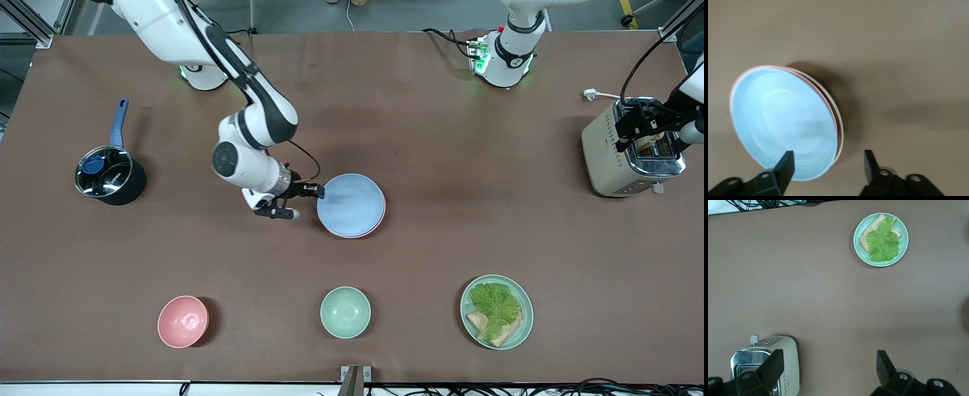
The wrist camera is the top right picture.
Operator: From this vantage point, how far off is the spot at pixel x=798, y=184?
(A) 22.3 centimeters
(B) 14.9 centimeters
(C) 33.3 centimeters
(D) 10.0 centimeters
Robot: (C)
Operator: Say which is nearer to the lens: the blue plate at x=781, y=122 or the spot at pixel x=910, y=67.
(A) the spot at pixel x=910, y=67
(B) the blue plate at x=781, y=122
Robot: (A)
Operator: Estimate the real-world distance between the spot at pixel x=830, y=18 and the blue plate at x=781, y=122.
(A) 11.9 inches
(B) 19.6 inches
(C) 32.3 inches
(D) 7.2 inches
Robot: (D)
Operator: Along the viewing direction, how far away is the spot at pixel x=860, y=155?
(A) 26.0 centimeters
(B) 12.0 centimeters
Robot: (A)
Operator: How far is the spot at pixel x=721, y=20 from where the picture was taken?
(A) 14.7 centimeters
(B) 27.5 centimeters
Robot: (B)
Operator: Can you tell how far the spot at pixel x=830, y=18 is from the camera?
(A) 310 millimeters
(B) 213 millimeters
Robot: (B)
